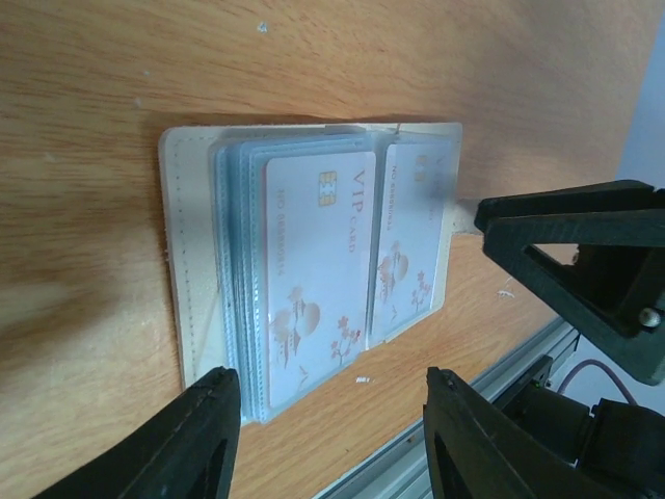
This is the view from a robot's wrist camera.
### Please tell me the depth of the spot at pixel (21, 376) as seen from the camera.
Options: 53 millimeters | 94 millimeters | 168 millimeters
94 millimeters

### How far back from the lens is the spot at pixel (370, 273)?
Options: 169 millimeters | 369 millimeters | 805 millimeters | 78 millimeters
169 millimeters

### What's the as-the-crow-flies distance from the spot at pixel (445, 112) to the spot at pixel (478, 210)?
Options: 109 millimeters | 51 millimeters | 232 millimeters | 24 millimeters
51 millimeters

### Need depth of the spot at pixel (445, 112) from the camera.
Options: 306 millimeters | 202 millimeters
202 millimeters

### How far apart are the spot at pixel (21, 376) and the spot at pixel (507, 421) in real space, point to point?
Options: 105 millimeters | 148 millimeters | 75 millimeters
105 millimeters

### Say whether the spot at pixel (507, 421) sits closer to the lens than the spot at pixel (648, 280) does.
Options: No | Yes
Yes

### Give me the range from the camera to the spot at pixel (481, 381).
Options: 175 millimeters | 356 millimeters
356 millimeters

